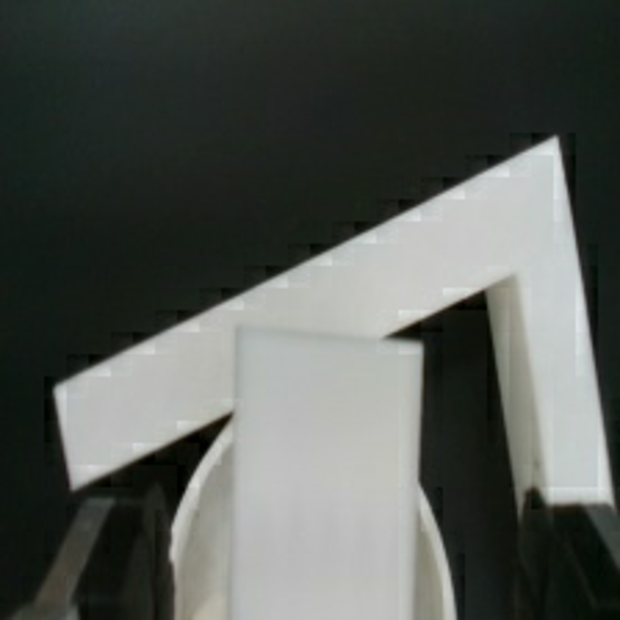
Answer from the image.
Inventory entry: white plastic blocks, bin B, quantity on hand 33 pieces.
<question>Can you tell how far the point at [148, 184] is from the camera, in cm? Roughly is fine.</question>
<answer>That's 17 centimeters.</answer>
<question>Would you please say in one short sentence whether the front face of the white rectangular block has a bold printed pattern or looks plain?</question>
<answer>It looks plain, with no bold printed pattern.</answer>
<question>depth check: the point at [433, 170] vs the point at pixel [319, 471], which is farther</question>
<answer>The point at [433, 170] is deeper.</answer>
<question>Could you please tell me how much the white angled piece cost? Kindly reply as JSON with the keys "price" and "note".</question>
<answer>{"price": null, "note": "The price can't be told from the photo."}</answer>
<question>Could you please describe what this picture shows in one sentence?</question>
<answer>A white rectangular block stands in front of a rounded, pale, curved-rimmed object and a white angled piece, against a dark background, with dark gripper fingers at the lower corners.</answer>
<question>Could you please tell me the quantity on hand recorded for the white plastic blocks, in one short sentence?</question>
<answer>The recorded quantity on hand is 33 pieces.</answer>
